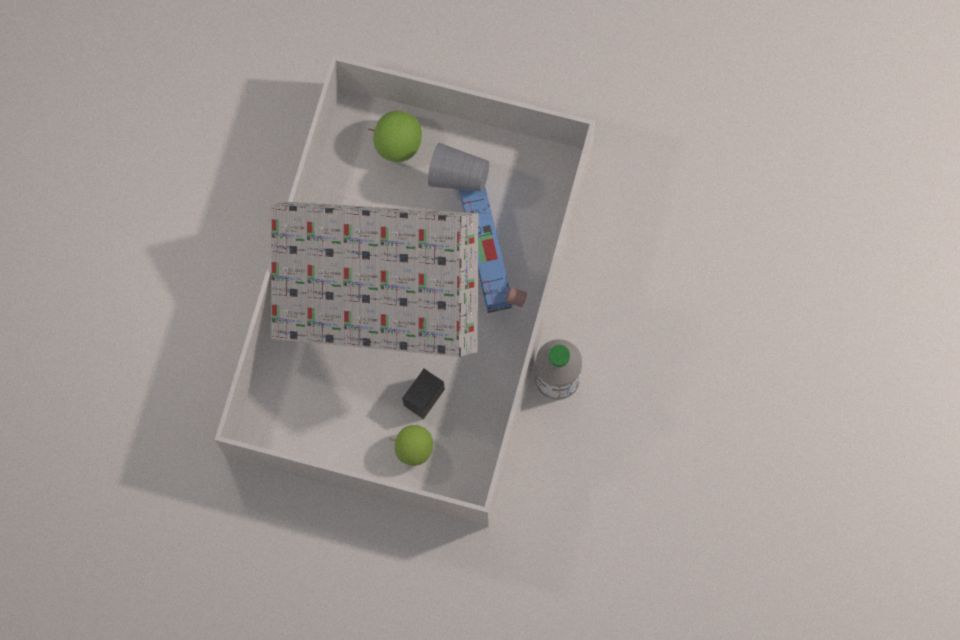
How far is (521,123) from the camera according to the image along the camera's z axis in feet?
11.114

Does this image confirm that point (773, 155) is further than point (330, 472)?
Yes

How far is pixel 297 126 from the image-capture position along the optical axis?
344.3 cm

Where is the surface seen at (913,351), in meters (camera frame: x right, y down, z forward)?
(0.639, 0.046, 3.338)

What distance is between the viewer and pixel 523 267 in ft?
11.081

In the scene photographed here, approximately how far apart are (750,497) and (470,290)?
527 millimetres

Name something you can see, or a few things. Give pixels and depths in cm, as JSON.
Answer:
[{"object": "cylinder", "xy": [516, 297], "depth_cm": 329.5}]

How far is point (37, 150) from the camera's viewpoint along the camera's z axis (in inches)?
135.44

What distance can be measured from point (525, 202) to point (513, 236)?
0.185 feet

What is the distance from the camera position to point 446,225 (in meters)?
3.103

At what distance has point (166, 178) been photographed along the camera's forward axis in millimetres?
3425

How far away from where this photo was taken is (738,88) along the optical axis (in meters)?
3.447

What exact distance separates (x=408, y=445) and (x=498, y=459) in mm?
146

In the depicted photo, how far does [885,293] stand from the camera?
3361 mm

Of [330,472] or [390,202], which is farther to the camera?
[390,202]

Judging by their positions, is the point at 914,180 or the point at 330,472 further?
the point at 914,180

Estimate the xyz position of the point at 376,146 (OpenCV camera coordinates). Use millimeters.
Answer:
(-154, -259, 3377)

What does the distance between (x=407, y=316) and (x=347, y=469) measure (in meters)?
0.285
